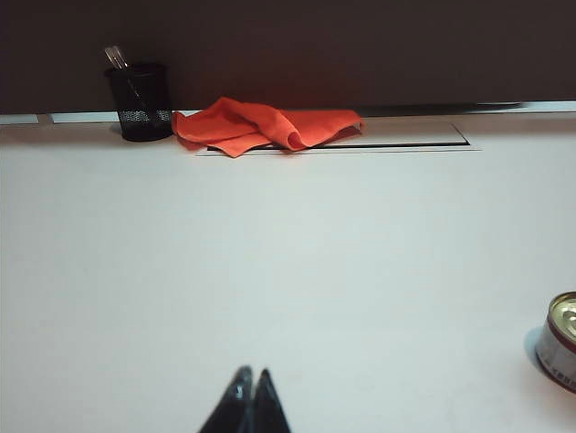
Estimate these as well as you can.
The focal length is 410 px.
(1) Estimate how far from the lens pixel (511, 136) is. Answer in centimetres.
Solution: about 60.6 centimetres
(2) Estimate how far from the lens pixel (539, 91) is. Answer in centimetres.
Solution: about 66.1 centimetres
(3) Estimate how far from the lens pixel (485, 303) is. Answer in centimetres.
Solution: about 31.8 centimetres
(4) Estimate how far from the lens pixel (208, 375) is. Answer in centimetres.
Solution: about 27.4 centimetres
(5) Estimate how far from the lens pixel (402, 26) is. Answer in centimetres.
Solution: about 61.8 centimetres
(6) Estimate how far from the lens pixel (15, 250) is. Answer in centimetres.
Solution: about 41.3 centimetres
